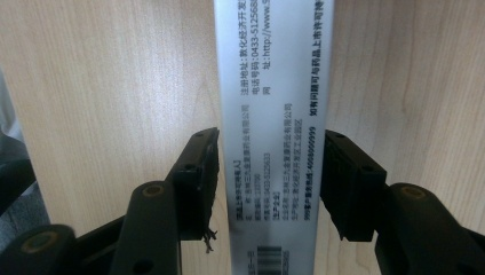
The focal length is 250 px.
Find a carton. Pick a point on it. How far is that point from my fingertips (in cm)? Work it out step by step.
Where the fingertips would meet: pixel (261, 151), depth: about 11.2 cm
Carton: pixel (269, 86), depth: about 6.1 cm
Forward = object depth - fingertip depth = 6.1 - 11.2 = -5.1 cm
Right of the fingertips: about -0.2 cm
Down from the fingertips: about -1.9 cm
Distance = sqrt(forward^2 + right^2 + down^2) = sqrt((-5.1)^2 + (-0.2)^2 + (-1.9)^2) = 5.4 cm
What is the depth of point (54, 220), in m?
0.19
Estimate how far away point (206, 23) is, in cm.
14.5
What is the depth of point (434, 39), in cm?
14.6
